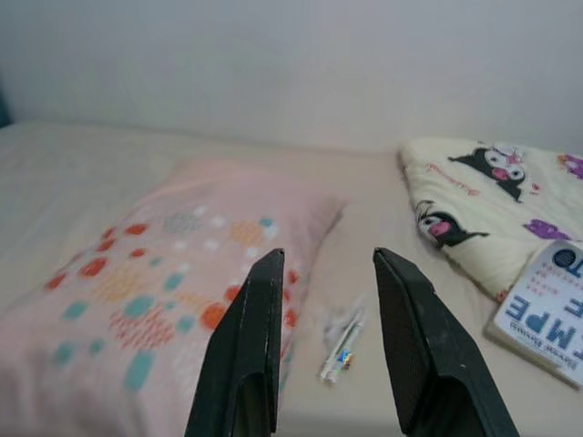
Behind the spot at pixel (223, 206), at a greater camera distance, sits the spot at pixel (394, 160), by 52 cm.
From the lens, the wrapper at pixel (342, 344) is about 58 cm away.
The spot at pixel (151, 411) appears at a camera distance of 37 cm.
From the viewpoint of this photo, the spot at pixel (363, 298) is 68 cm away.
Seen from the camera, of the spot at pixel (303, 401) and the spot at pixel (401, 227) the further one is the spot at pixel (401, 227).
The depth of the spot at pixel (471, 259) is 72 cm.
